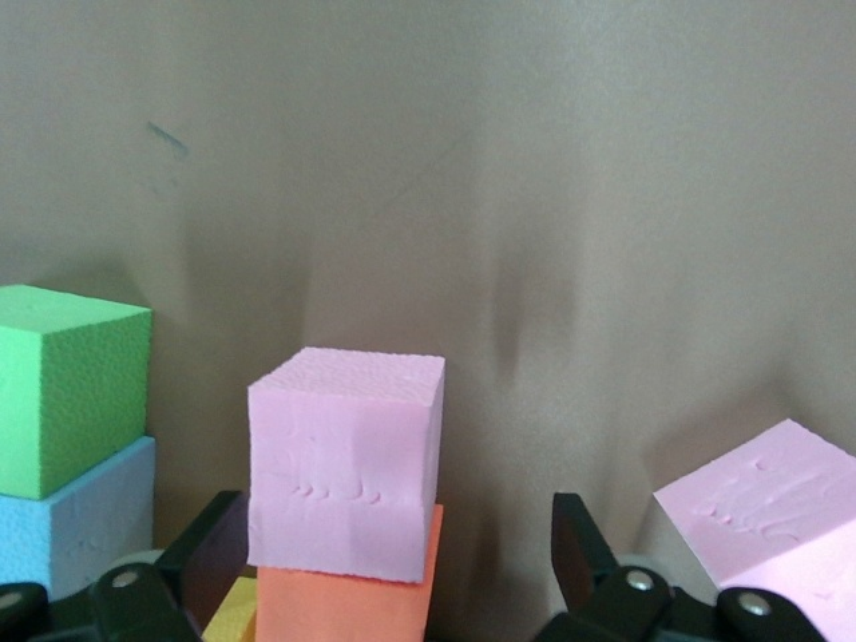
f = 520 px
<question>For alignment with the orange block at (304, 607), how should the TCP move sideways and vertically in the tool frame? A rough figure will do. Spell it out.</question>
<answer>Thirty-three millimetres left, thirty-three millimetres down.</answer>
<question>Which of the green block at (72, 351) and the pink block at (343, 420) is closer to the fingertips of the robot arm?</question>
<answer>The pink block.</answer>
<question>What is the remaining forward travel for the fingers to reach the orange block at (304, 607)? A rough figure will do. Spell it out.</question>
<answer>Six millimetres.</answer>
